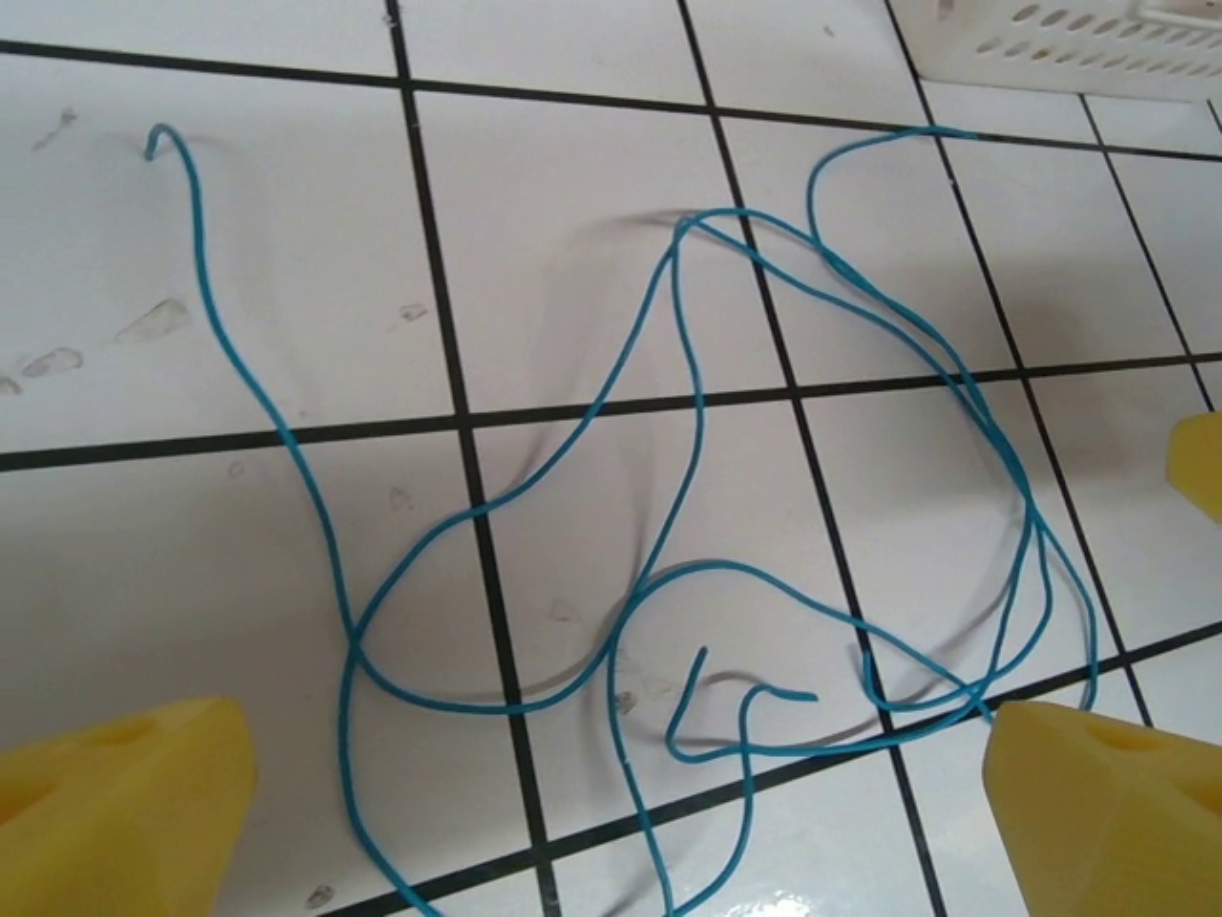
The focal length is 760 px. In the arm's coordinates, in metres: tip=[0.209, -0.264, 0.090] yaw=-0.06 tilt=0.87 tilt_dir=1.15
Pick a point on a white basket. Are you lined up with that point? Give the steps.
White basket: pixel (1148, 48)
Spot straight below the gripper: (470, 732)
Gap right in the picture ≈ 0.251 m
Gap up in the picture ≈ 0.263 m
Picture right, in the arm's axes = (cos(yaw), sin(yaw)) = (cos(-0.06), sin(-0.06)) = (0.998, -0.060)
Picture up, in the arm's axes = (-sin(yaw), cos(yaw)) = (0.060, 0.998)
Move = gap right × picture right + gap up × picture up = 0.251 × (0.998, -0.060) + 0.263 × (0.060, 0.998) = (0.266, 0.247) m
New position = tip + move = (0.209, -0.264) + (0.266, 0.247) = (0.475, -0.017) m
Length of the move = √(0.266² + 0.247²) = 0.363 m
Lined up (within 0.02 m)? 0.363 ≥ 0.02, so no
